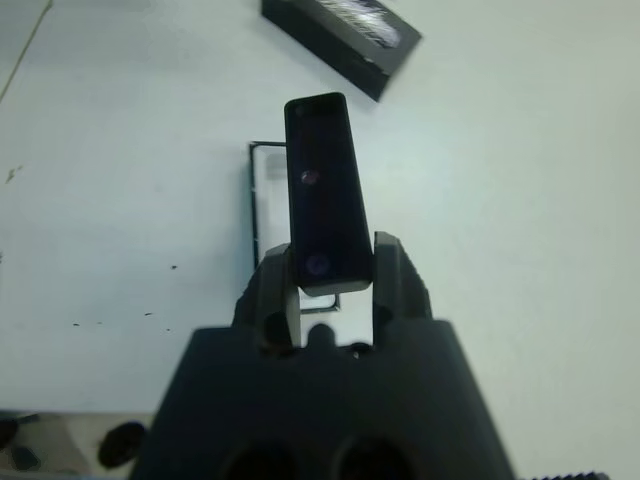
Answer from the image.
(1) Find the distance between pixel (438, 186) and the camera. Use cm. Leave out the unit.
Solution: 23.3
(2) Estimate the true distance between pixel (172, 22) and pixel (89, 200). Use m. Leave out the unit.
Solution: 0.140
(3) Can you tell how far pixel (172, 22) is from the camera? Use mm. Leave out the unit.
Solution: 206
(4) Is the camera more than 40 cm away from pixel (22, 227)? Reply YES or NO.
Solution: NO.
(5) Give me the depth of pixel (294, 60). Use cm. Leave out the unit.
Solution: 22.4
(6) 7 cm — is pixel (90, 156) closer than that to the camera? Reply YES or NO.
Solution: NO.
